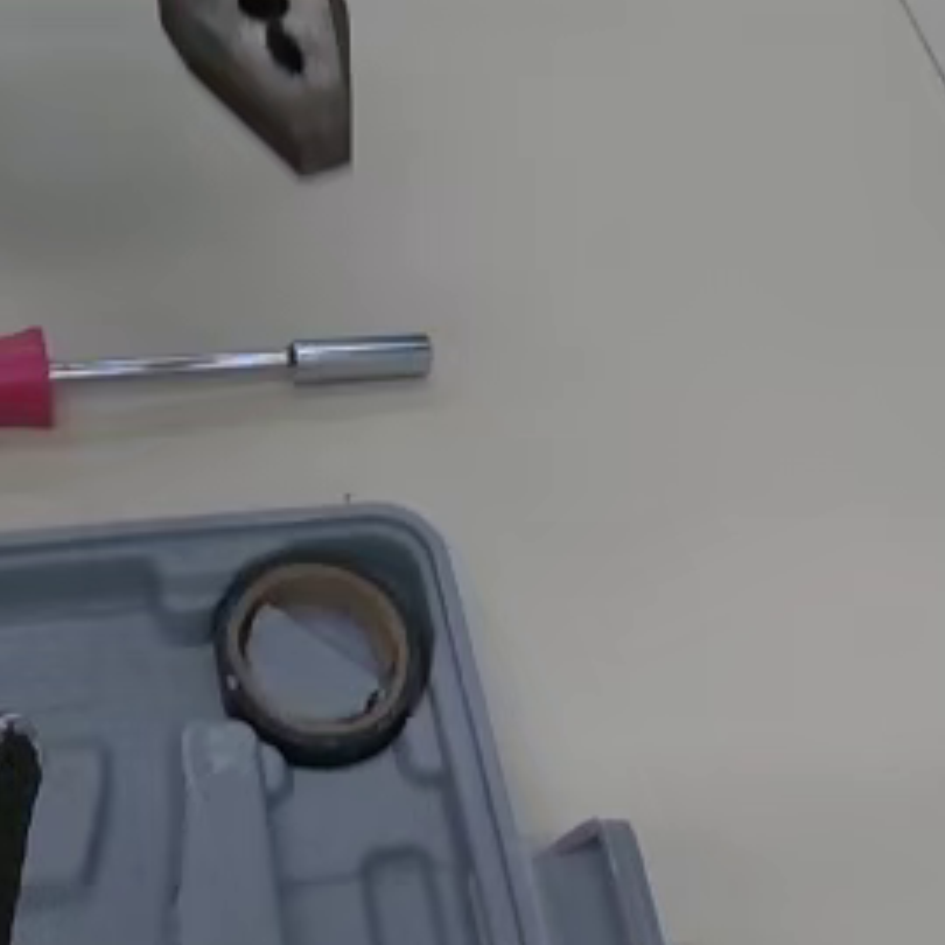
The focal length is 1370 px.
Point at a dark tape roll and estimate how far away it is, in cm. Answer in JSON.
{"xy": [309, 575], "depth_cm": 27.8}
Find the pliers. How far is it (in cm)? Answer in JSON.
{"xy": [253, 15], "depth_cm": 22.5}
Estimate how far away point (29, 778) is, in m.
0.099
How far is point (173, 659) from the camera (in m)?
0.271
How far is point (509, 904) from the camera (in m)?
0.243
